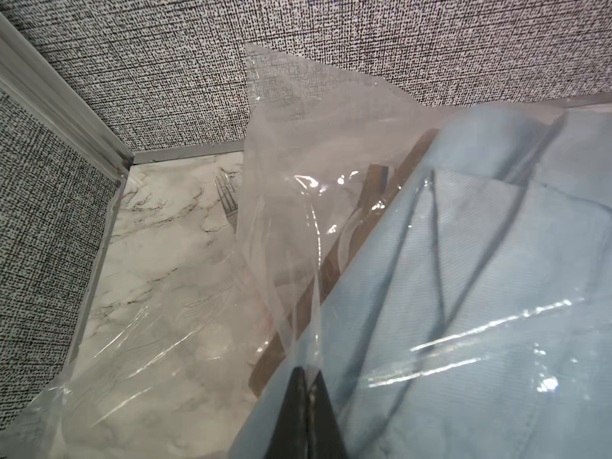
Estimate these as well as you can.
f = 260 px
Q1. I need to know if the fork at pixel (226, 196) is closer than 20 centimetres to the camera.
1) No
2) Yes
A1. 1

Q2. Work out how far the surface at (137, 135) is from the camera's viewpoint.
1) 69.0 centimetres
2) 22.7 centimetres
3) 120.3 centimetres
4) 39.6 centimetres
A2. 4

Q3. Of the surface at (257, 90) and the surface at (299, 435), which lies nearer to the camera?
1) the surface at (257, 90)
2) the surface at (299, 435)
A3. 2

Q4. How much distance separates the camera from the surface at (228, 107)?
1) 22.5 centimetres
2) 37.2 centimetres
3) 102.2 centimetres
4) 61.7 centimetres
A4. 2

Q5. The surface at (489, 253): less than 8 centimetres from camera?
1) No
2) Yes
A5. 1

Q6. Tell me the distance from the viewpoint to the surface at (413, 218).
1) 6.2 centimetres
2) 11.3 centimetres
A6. 2

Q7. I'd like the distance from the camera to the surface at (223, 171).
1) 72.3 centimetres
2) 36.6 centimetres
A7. 2

